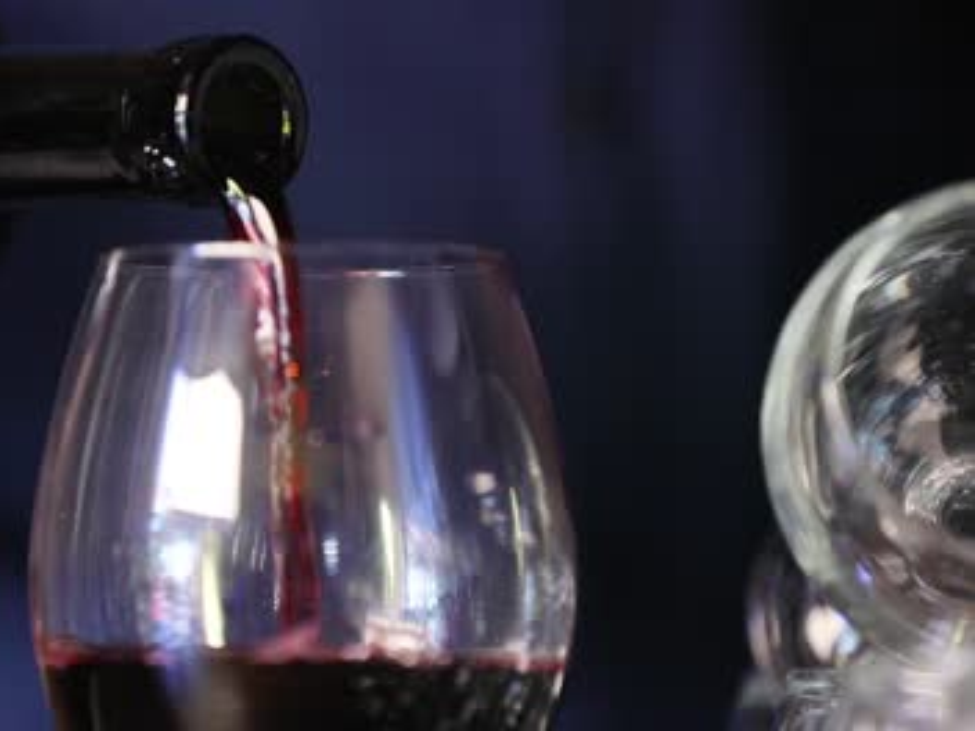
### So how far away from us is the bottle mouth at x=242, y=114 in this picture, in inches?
Approx. 22.2 in

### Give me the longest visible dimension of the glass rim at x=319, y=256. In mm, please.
Approx. 67 mm

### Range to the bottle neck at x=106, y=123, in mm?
Approx. 568 mm

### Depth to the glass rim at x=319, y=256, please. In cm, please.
Approx. 53.6 cm

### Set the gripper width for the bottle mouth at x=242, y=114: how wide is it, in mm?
Approx. 27 mm

